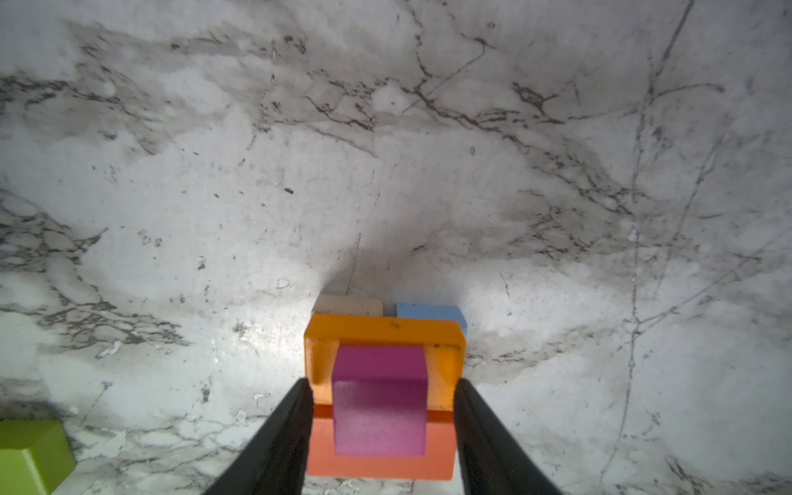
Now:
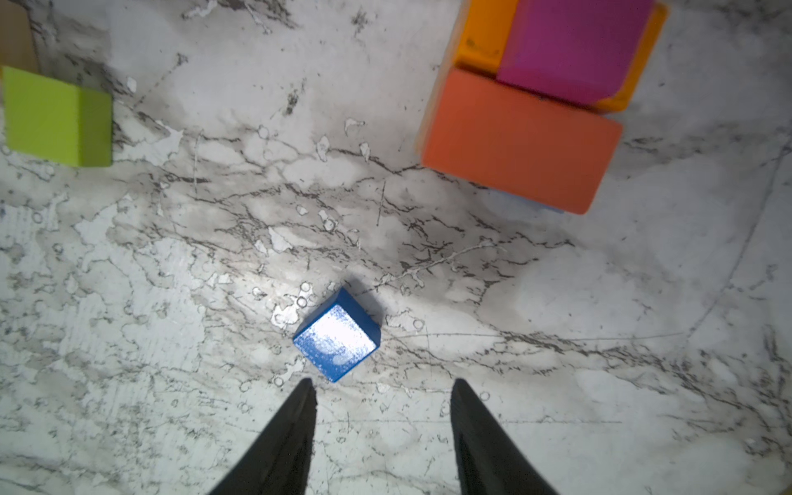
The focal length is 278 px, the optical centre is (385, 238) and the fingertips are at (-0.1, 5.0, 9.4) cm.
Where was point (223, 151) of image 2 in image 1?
[162, 437]
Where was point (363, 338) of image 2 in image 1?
out of view
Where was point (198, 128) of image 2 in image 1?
[136, 426]
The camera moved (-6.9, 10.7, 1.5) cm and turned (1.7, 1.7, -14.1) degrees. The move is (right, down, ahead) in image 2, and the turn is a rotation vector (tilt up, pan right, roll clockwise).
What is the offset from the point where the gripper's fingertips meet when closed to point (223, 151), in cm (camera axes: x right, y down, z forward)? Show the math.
In image 1: (162, 437)
Lens distortion: small, but non-square pixels can throw off triangulation
Depth ≈ 12.5 cm
Right of the camera ≈ -7.3 cm
Down from the camera ≈ -3.7 cm
Offset = (right, down, depth) − fingertips = (-7.3, -3.7, 12.5) − (-0.1, 5.0, 9.4) = (-7.2, -8.7, 3.1) cm
Would closing now pinch that exact spot? no
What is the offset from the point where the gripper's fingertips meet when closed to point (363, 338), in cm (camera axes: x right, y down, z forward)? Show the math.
In image 1: out of view, so can't triangulate
Depth ≈ 12.7 cm
Right of the camera ≈ -1.0 cm
Down from the camera ≈ 4.3 cm
Offset = (right, down, depth) − fingertips = (-1.0, 4.3, 12.7) − (-0.1, 5.0, 9.4) = (-0.9, -0.7, 3.3) cm
Would closing now pinch that exact spot? no
